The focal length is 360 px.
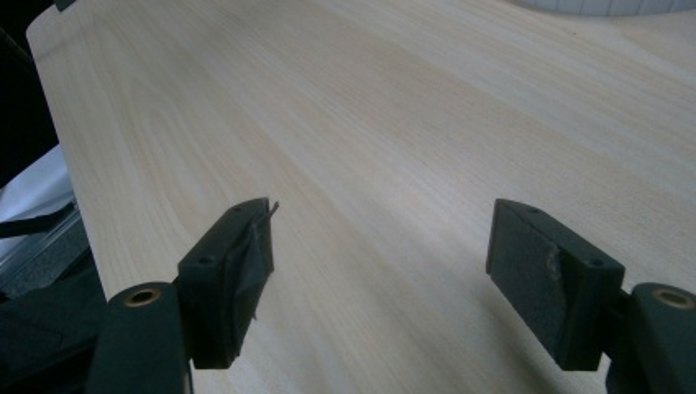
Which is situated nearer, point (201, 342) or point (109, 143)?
point (201, 342)

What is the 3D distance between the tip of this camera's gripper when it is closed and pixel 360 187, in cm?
4.4

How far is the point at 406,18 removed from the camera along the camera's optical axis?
0.631 feet

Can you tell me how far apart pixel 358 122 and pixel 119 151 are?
0.523ft

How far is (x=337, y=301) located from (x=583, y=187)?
0.098 metres

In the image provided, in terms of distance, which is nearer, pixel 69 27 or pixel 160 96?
pixel 160 96

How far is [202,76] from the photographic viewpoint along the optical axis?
231 millimetres

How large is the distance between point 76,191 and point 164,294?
20.5cm

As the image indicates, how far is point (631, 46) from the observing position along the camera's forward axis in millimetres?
143

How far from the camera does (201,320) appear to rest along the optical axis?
0.069 metres

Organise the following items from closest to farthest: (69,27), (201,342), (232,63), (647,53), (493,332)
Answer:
1. (201,342)
2. (493,332)
3. (647,53)
4. (232,63)
5. (69,27)

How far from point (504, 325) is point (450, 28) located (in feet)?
0.464

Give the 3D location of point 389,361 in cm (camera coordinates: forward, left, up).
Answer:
(12.0, -1.4, -5.6)

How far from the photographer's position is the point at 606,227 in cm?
11.7

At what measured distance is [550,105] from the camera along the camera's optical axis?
0.468 ft

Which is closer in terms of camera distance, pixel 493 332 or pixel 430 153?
pixel 493 332

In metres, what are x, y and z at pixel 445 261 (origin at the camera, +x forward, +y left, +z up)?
(0.129, -0.036, -0.024)

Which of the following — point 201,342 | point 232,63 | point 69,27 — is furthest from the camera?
point 69,27

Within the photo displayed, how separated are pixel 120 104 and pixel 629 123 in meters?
0.290

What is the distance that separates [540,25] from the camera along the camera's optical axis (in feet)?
0.530

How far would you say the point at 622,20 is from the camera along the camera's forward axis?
0.149 m

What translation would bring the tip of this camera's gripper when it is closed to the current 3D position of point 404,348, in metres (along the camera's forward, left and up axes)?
(0.008, -0.011, -0.045)

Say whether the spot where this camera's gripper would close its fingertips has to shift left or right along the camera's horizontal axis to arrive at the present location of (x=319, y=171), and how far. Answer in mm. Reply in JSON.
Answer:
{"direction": "left", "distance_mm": 22}

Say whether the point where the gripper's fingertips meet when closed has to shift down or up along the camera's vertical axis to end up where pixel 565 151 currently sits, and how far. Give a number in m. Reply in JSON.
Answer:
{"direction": "up", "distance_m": 0.023}

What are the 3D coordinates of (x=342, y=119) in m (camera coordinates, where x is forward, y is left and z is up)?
(0.176, 0.003, 0.038)

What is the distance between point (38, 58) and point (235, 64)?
0.246 meters

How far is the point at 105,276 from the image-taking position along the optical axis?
0.180 m
